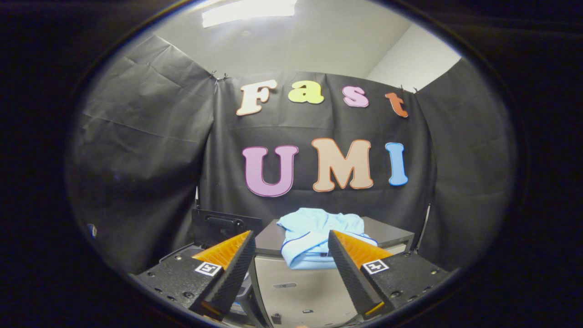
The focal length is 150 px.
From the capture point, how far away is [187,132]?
0.647m

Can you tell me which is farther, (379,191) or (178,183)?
(379,191)

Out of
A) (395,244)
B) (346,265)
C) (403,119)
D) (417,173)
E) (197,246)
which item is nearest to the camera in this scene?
(346,265)

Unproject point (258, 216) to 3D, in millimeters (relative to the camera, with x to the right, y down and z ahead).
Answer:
(-191, 280, 744)

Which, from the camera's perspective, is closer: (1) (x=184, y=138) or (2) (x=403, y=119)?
(1) (x=184, y=138)

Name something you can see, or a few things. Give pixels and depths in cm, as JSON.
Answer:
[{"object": "dark-topped cabinet", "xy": [391, 232], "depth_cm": 29.6}, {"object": "raised dark panel", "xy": [223, 226], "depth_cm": 51.1}]

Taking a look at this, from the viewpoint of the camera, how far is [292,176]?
2.438 ft

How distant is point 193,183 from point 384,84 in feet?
5.307

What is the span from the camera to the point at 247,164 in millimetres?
786

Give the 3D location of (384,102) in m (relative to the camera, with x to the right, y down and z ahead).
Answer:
(0.635, -0.555, 0.819)

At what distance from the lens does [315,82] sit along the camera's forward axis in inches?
34.27

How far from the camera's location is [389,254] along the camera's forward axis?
0.254ft

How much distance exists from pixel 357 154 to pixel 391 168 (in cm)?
23.2

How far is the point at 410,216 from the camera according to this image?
66.0cm

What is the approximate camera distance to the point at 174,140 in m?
0.564

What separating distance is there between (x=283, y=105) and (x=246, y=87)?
37.6 centimetres

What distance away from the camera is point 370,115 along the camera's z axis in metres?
0.791

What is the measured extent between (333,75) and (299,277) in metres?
1.309
